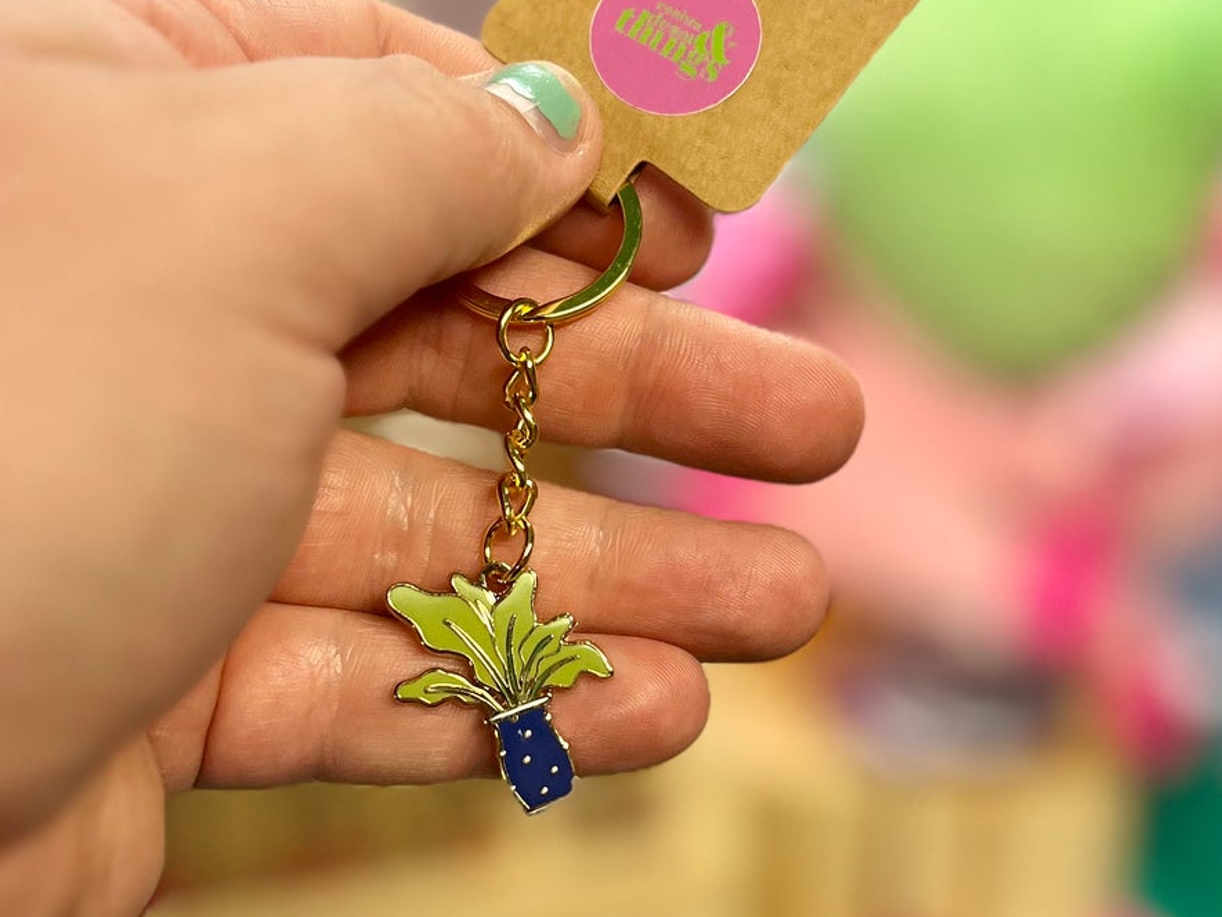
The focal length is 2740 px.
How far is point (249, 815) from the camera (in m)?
0.48
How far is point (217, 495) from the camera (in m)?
0.28
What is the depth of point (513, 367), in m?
0.33
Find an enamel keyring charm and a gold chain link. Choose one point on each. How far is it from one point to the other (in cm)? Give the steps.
Enamel keyring charm: pixel (506, 578), depth ≈ 32.5 cm
Gold chain link: pixel (516, 446), depth ≈ 32.5 cm
Gap in the image plane ≈ 1.6 cm
Depth gap = 32.5 - 32.5 = 0.0 cm
Distance = √(gap in the image plane² + depth gap²) = √(1.6² + 0.0²) = 1.6 cm
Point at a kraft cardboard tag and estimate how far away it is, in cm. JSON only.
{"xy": [713, 2], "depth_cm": 31.9}
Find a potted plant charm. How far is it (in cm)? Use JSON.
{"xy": [502, 672], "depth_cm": 32.0}
